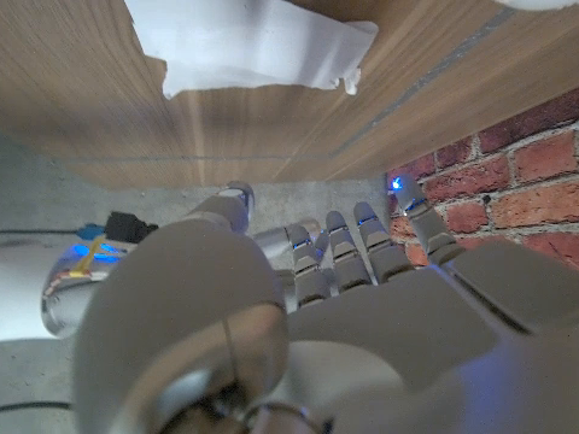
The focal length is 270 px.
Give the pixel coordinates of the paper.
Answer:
(251,48)

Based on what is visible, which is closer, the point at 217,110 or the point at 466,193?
the point at 217,110

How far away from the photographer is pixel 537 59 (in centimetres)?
28.7

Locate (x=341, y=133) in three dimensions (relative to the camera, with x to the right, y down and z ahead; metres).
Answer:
(0.088, -0.127, 0.443)

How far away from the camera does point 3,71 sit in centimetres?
24.3

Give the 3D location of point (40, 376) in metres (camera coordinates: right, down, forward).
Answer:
(-0.514, 0.305, 0.582)

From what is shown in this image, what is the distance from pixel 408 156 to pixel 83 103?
60.2 cm

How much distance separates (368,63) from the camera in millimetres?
270

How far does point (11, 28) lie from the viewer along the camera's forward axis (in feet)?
0.662

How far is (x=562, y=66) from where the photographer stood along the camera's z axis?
0.306 metres

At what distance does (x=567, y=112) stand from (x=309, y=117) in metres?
0.382

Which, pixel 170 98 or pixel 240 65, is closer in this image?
pixel 240 65

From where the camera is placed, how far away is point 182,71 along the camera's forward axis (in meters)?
0.258

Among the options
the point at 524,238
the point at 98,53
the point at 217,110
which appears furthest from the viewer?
the point at 524,238

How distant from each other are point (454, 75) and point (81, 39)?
36.0cm

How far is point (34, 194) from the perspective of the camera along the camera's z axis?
0.640 m

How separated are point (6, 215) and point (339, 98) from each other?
749 mm

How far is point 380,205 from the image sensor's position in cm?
84.0
